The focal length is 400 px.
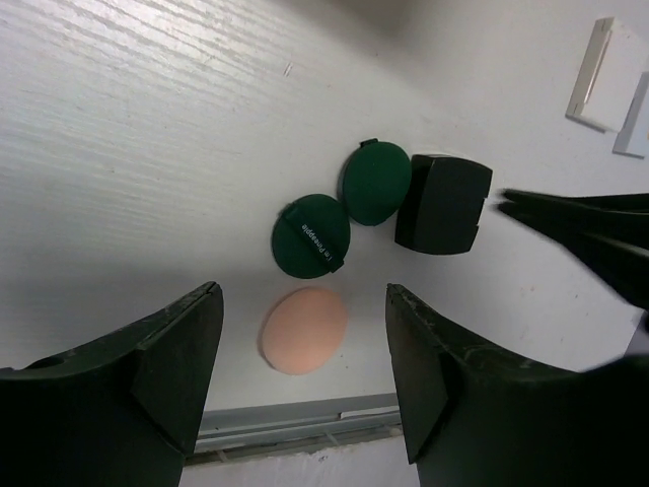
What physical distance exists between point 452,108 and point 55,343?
0.889 feet

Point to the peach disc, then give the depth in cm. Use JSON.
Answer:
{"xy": [304, 328], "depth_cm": 25.2}

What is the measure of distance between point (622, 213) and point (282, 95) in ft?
0.515

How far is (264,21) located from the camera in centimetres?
19.1

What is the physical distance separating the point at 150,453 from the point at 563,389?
82mm

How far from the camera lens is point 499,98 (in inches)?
11.39

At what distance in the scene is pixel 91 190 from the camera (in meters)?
0.176

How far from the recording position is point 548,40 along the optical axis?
29.7cm

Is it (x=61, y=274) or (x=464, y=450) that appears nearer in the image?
(x=464, y=450)

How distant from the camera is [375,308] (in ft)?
0.953

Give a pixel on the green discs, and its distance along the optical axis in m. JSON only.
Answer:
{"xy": [312, 235], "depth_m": 0.232}

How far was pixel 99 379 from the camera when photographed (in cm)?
6.7

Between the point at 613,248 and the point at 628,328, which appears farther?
the point at 628,328

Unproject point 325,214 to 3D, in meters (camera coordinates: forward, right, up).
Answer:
(0.236, 0.005, 0.019)

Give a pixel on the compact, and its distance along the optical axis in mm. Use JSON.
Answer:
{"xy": [442, 202], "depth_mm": 264}

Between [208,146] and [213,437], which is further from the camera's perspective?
[213,437]

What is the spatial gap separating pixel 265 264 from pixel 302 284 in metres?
0.030

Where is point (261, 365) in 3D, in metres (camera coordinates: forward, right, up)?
(0.253, -0.035, -0.075)

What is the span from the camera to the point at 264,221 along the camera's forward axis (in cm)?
22.4

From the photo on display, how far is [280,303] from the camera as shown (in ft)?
0.806
